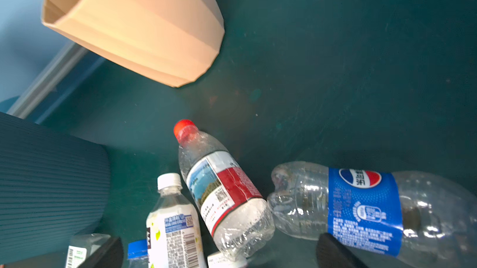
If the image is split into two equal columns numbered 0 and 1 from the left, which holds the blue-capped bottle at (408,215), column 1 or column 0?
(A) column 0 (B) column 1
(B) column 1
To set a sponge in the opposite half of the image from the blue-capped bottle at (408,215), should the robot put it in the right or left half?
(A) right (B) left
(B) left
